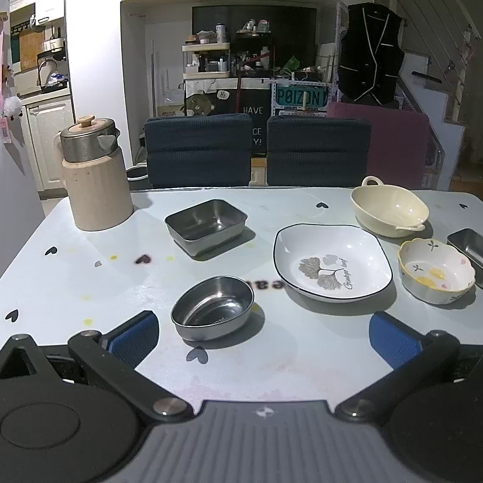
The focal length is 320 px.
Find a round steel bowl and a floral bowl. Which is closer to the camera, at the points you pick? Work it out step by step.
Round steel bowl: pixel (214, 307), depth ≈ 45.8 cm
Floral bowl: pixel (435, 276), depth ≈ 51.6 cm
Depths: 45.8 < 51.6
Closer to the camera: round steel bowl
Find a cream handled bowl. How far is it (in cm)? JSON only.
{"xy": [389, 205], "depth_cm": 71.0}
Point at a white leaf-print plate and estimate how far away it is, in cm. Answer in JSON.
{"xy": [331, 261], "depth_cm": 56.4}
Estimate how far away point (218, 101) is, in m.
2.11
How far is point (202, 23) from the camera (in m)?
2.00
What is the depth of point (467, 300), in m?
0.48
